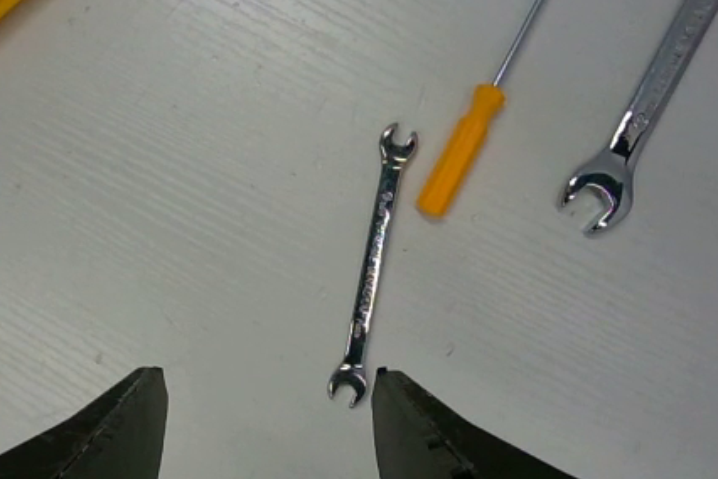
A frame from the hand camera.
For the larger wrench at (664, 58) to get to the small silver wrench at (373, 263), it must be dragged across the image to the left.
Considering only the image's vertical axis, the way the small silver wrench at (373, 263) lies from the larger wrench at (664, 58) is down.
